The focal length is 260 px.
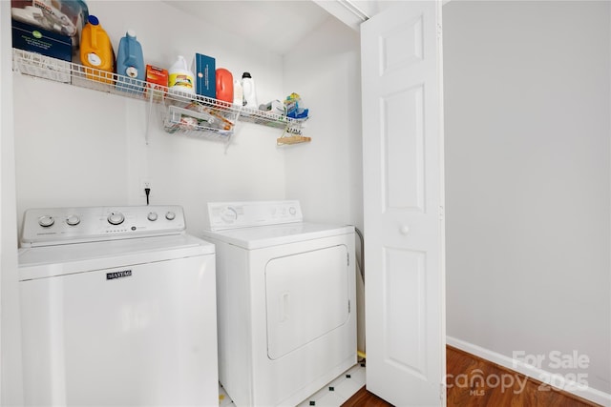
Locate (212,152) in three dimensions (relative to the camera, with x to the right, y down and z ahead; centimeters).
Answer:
(-75, -42, 213)

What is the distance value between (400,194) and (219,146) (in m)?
1.50

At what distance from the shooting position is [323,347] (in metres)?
1.62

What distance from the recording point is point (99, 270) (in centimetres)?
103

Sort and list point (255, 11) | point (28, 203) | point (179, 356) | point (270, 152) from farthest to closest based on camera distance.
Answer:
point (270, 152) → point (255, 11) → point (28, 203) → point (179, 356)

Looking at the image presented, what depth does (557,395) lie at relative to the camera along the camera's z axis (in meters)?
1.50

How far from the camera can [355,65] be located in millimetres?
1984

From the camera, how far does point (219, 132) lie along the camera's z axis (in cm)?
196

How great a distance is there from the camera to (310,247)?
5.12 feet

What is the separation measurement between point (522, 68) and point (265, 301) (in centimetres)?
207

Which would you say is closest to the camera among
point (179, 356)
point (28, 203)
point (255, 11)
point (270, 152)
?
point (179, 356)

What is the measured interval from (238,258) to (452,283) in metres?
1.62

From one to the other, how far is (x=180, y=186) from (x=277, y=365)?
1383mm

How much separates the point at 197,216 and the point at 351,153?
1.29 m

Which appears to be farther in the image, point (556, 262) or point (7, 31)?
point (556, 262)

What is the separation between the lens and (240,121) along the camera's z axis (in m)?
2.25

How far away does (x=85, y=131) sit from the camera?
5.32 ft

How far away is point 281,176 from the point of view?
2588 mm

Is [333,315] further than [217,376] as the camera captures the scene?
Yes

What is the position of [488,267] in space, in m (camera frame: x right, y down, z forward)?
(1.27, 0.44, 1.82)

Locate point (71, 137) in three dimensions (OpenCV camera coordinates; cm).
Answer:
(-140, -39, 158)

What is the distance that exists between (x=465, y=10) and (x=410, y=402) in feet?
8.27

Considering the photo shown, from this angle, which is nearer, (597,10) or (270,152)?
(597,10)
